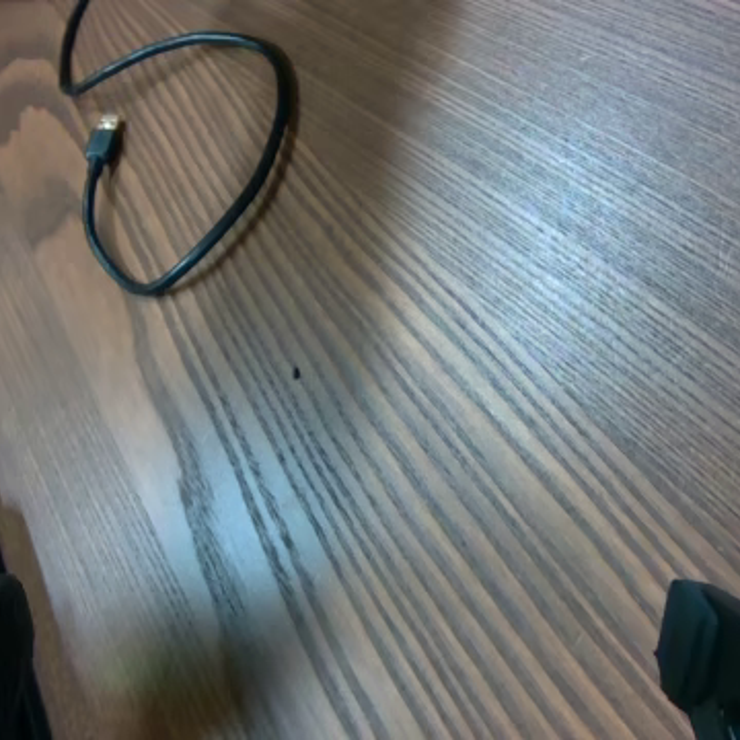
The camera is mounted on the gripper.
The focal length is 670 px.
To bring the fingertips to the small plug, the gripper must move 13.9 cm left, 3.3 cm up and 30.8 cm forward.
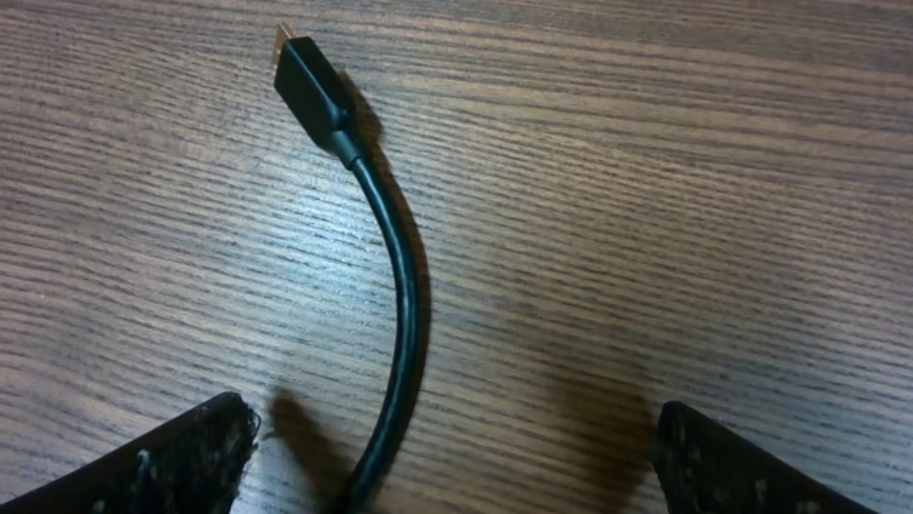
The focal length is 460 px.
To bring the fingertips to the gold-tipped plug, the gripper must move 4.3 cm left, 7.3 cm up and 5.9 cm forward.
